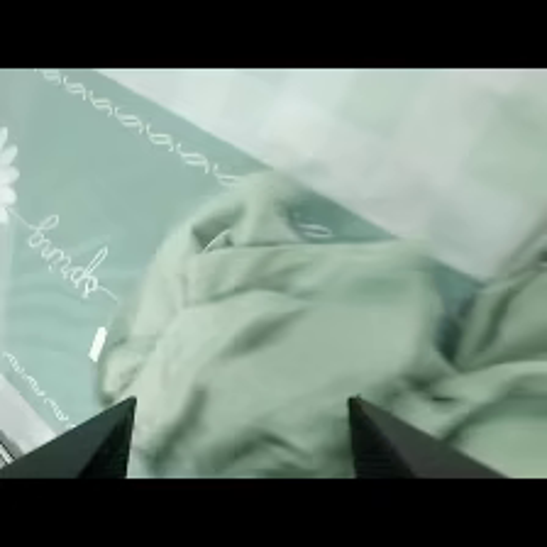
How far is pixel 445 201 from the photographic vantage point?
264 millimetres

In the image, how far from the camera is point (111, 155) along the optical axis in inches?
16.07

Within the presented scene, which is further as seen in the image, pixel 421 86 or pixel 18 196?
pixel 18 196

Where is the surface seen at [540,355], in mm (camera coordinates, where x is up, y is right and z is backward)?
(-21, 125, -232)

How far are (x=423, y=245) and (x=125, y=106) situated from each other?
0.795 feet

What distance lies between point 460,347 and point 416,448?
0.12 m

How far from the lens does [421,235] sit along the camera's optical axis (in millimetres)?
271

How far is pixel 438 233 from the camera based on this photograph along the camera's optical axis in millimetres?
267

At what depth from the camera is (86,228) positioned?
0.43 m

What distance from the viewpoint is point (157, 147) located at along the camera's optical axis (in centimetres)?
37.9

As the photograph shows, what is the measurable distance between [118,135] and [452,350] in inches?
10.79

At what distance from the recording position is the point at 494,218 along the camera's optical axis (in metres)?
0.25

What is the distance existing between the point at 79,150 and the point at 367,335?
0.28 meters

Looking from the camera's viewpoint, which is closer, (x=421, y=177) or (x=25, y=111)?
(x=421, y=177)

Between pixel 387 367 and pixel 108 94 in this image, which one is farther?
pixel 108 94

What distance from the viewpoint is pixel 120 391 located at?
0.39 m

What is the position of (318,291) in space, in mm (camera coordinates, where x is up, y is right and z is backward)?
(6, 42, -290)

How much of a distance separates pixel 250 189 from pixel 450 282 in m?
0.12

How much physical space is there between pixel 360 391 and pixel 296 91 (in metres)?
0.17

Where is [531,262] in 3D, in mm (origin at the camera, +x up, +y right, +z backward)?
(18, 126, -240)

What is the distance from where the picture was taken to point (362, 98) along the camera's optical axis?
28.8 centimetres
